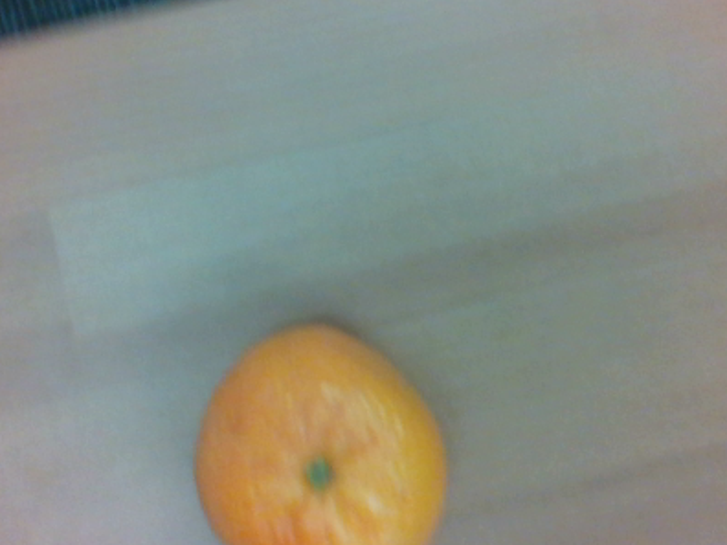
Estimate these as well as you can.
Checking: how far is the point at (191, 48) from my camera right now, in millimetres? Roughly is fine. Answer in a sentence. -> In camera coordinates, the point at (191, 48) has a depth of 250 mm.
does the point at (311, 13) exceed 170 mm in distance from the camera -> Yes
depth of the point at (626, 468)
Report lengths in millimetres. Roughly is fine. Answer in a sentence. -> From where the picture was taken, the point at (626, 468) is about 253 mm away.
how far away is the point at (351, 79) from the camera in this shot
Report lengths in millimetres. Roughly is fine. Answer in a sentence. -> The camera depth at the point at (351, 79) is 250 mm.
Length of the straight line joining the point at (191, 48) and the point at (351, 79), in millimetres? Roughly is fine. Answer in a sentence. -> The direct distance between the point at (191, 48) and the point at (351, 79) works out to 37 mm.
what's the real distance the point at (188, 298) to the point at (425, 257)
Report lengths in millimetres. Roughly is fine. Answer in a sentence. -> A string stretched from the point at (188, 298) to the point at (425, 257) would measure 54 mm.
